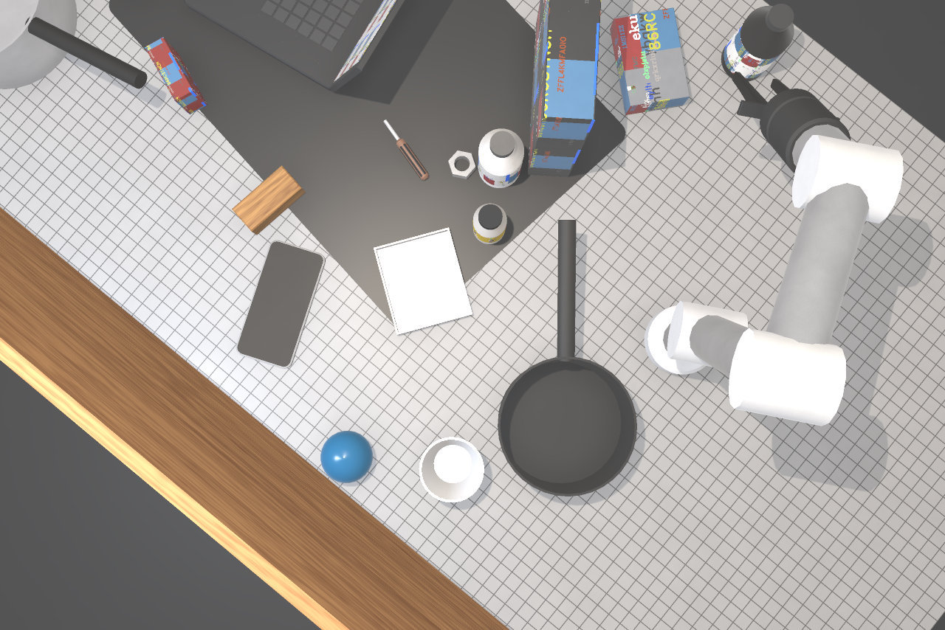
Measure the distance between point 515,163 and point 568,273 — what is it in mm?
152

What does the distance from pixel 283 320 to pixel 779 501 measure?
2.274ft

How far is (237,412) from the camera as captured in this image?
5.600ft

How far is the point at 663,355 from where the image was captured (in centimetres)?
123.2

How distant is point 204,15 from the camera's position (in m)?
1.29

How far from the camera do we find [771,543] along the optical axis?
1252 mm

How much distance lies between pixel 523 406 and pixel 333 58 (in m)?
0.53

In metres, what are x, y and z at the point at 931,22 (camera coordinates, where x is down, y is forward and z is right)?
(-0.612, 2.003, 0.959)

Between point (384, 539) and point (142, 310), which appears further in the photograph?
point (384, 539)

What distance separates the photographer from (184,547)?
193.8 centimetres

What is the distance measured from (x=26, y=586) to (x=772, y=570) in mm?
1477

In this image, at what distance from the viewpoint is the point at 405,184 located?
1281mm

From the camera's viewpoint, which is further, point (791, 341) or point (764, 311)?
point (764, 311)

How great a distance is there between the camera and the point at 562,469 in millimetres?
1254

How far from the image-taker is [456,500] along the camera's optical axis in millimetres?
1176

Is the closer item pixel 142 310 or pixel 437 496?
pixel 437 496

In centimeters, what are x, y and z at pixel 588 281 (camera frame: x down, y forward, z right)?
(-4.5, 127.3, 15.4)

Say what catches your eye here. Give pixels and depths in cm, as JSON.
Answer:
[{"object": "screwdriver", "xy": [409, 154], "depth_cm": 127.1}]
